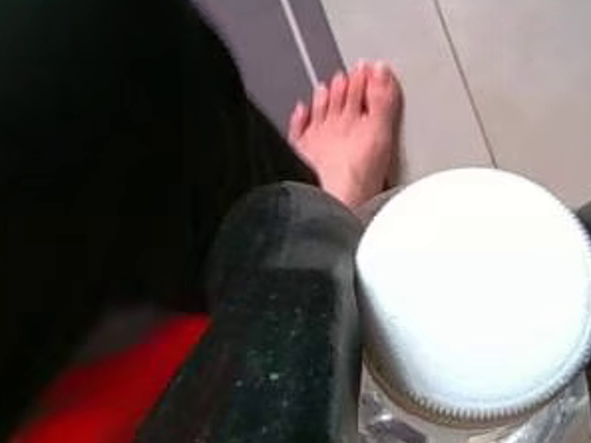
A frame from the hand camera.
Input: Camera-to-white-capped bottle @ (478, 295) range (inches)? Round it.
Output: 3 inches.
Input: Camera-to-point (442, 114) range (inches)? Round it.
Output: 27 inches.
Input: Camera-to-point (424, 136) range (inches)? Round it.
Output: 27 inches.
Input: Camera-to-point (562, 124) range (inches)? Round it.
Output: 25 inches.
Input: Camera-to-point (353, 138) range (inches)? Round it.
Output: 26 inches.
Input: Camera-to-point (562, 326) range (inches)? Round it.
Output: 3 inches.
